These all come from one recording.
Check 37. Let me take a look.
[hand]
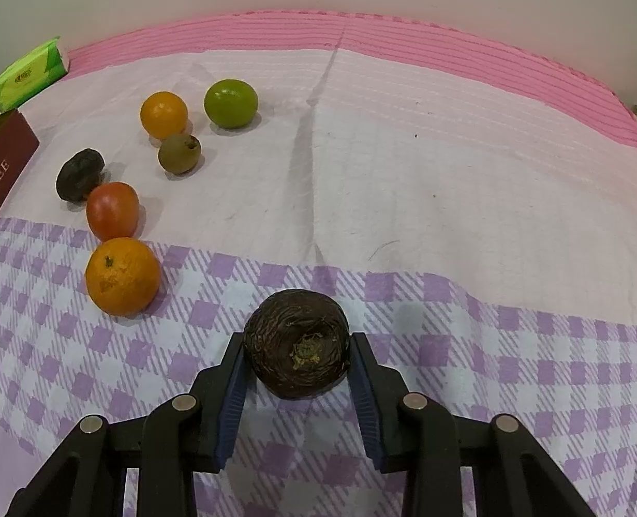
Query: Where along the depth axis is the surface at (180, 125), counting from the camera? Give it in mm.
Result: 192 mm
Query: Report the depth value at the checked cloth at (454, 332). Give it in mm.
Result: 125 mm
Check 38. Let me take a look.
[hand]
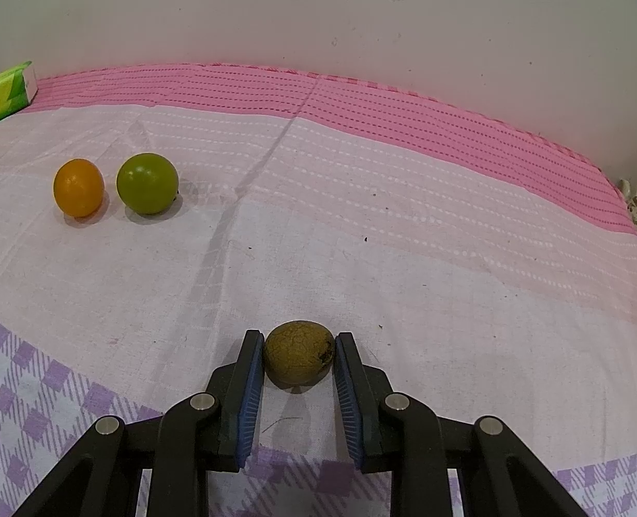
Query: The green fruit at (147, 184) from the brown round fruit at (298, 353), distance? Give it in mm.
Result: 118 mm
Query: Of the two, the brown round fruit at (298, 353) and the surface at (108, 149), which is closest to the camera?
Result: the brown round fruit at (298, 353)
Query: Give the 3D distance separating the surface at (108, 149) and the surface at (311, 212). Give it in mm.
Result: 178 mm
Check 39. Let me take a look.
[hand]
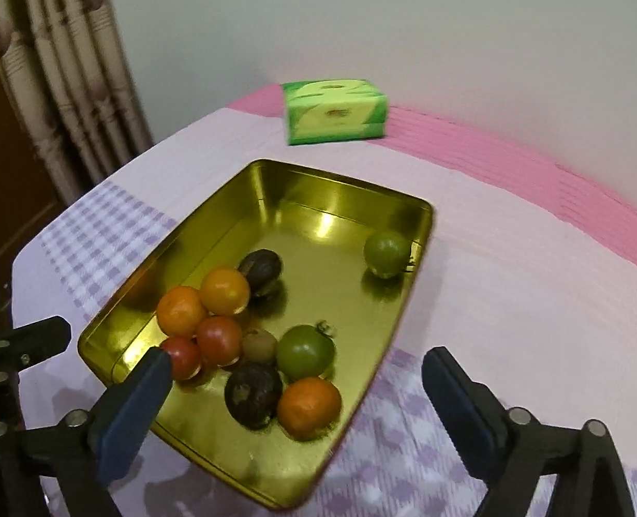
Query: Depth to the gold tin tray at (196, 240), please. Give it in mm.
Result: 256 mm
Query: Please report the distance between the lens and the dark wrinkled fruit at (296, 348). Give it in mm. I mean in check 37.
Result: 109 mm
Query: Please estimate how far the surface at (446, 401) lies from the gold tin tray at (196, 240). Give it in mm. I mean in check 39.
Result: 229 mm
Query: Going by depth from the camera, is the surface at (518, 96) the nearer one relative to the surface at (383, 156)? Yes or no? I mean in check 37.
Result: no
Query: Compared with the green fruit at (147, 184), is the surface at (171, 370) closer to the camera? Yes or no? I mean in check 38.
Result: yes
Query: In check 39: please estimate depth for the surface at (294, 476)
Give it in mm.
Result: 157 mm
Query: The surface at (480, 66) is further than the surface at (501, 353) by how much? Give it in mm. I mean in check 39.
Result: 157 mm
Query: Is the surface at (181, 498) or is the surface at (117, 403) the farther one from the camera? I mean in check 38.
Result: the surface at (117, 403)
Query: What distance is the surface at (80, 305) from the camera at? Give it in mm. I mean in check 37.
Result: 136 mm
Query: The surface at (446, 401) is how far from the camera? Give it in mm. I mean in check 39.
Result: 88 mm
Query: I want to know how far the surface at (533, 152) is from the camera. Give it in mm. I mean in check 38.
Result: 313 mm
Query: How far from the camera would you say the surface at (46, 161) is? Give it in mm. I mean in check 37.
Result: 199 mm
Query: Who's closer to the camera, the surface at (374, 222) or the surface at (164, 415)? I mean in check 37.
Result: the surface at (164, 415)
